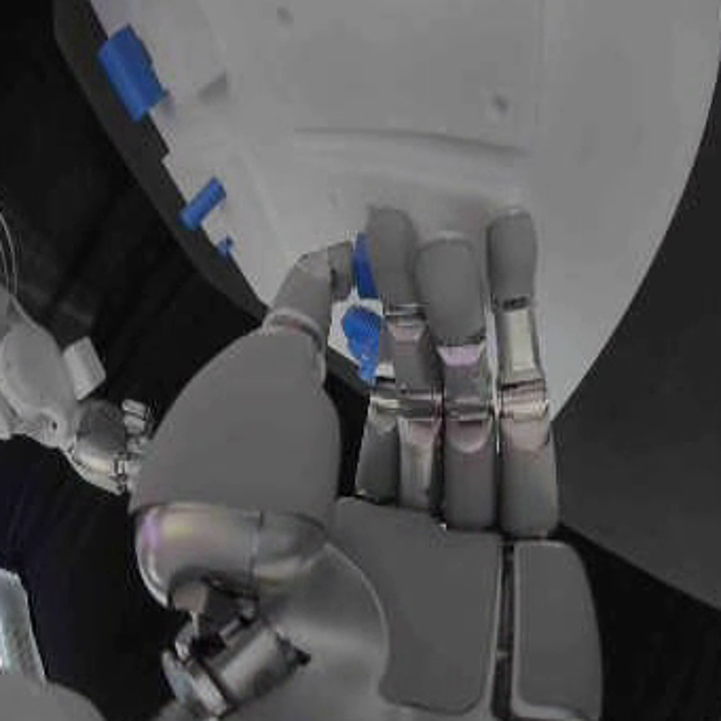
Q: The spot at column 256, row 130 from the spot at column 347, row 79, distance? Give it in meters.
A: 0.080 meters
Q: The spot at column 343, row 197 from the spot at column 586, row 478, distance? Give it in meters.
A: 0.259 meters
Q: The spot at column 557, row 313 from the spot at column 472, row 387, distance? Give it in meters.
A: 0.066 meters
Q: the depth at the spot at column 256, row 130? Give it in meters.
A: 0.137 meters
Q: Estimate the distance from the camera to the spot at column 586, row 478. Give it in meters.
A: 0.198 meters
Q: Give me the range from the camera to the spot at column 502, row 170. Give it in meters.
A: 0.084 meters
